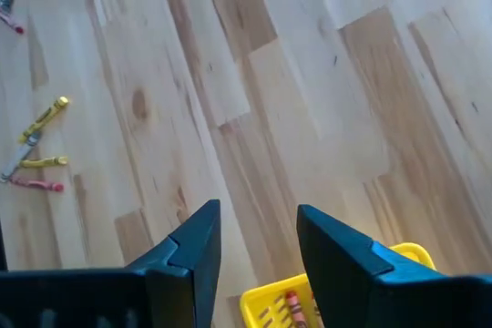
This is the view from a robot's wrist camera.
Would a block dropped immediately to the image-right of the yellow crayon at (60, 104) crowd the space between the yellow crayon at (60, 104) and the red crayon at (292, 302)? yes
If the gripper needs to reach the yellow crayon at (60, 104), does it go left or right from the camera's viewpoint? left
With a gradient filter shading the lower part of the frame, which of the red crayon at (292, 302) or the yellow crayon at (60, 104) receives heavier shading? the red crayon
Sorting the red crayon at (292, 302) and the yellow crayon at (60, 104) by pixel row counted from the top, smallest first, which ends up first in the list: the yellow crayon at (60, 104) or the red crayon at (292, 302)? the yellow crayon
